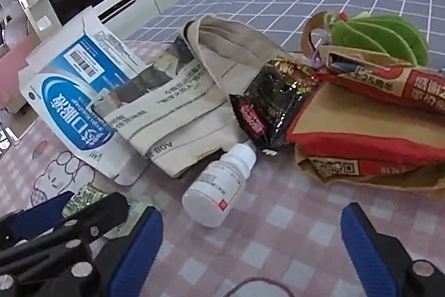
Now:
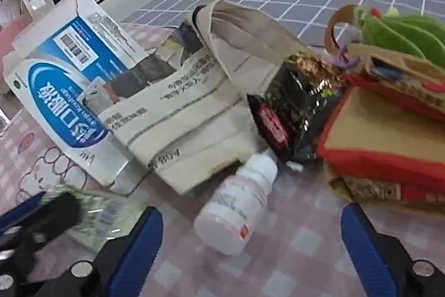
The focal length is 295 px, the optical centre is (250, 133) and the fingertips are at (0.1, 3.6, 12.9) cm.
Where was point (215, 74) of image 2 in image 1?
[205, 81]
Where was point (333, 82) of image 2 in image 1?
[307, 81]
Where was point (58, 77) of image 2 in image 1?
[69, 89]
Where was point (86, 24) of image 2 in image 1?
[93, 41]
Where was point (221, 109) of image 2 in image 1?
[209, 109]
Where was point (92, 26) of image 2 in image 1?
[98, 43]
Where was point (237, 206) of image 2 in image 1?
[217, 183]
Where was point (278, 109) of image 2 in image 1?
[255, 105]
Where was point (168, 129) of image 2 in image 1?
[163, 126]
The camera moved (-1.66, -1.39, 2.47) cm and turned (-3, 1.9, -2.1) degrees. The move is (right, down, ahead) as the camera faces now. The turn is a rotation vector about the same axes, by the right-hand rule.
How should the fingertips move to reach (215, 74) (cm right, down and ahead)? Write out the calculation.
In image 1: (205, 81)
Lens distortion: small
With the camera's turn undone = (205, 81) rotated by (3, -1.9, 2.1) degrees = (197, 63)
Shift in x = 197 - 215 = -18 px
Pixels from centre = 197 - 250 = -53 px
Depth = (focal length · move right - pixels from centre · move ahead) / shift = (295 · (-1.66) - (-53) · 2.47) / (-18) = (-489.7 - (-130.91)) / (-18) = -358.79 / (-18) = 19.9 cm
Right of the camera = (x - centre x) · depth / focal length = (215 - 250) · 19.9 / 295 = -2.4 cm
Down from the camera = (y - centre y) · depth / focal length = (74 - 133) · 19.9 / 295 = -4.0 cm
From the fingertips = (right, down, depth) - fingertips = (-2.4, -4.0, 19.9) - (0.1, 3.6, 12.9) = (-2.5, -7.6, 7.0) cm
If I closed now, would that point be between the fingertips? no
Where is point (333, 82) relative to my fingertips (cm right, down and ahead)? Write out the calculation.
In image 1: (307, 81)
Lens distortion: small
With the camera's turn undone = (307, 81) rotated by (3, -1.9, 2.1) degrees = (300, 67)
Shift in x = 300 - 333 = -33 px
Pixels from centre = 300 - 250 = 50 px
Depth = (focal length · move right - pixels from centre · move ahead) / shift = (295 · (-1.66) - 50 · 2.47) / (-33) = (-489.7 - 123.5) / (-33) = -613.2 / (-33) = 18.6 cm
Right of the camera ≈ 5.4 cm
Down from the camera ≈ -3.3 cm
From the fingertips = (right, down, depth) - fingertips = (5.4, -3.3, 18.6) - (0.1, 3.6, 12.9) = (5.3, -6.9, 5.7) cm
If I closed now, would that point be between the fingertips? no
